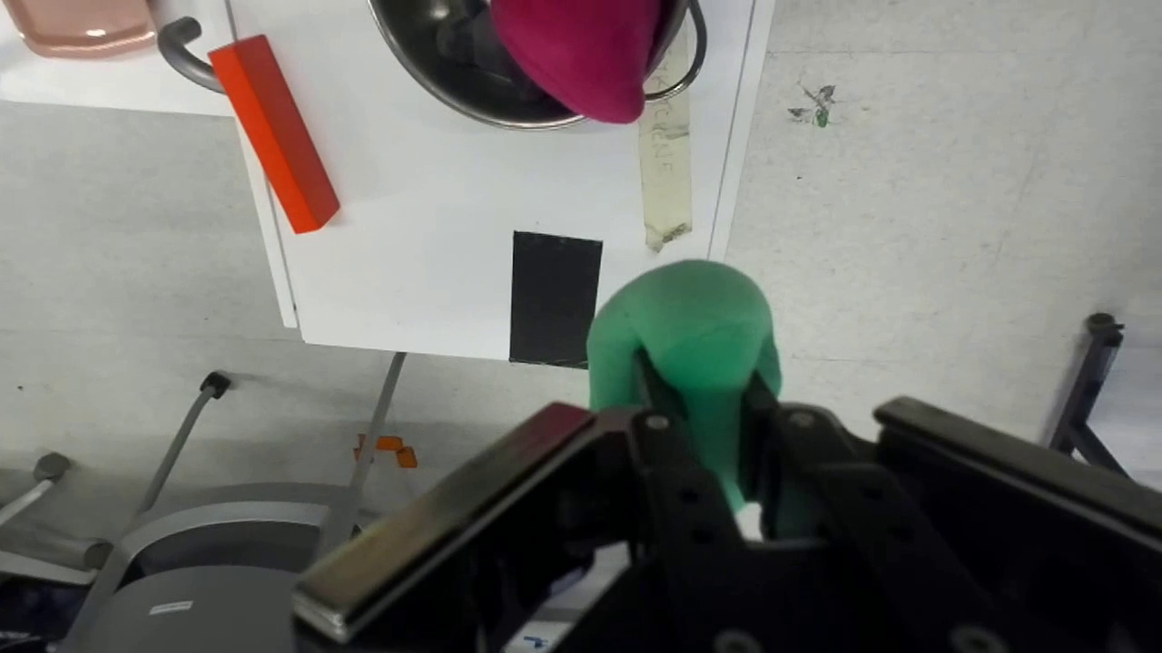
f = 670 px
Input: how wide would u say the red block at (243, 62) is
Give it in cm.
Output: ~2.8 cm.
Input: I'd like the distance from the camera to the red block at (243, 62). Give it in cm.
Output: ~29.3 cm.
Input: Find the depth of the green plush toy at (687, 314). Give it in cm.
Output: ~15.8 cm.
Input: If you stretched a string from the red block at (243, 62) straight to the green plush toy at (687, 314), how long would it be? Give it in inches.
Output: ~9.7 in.
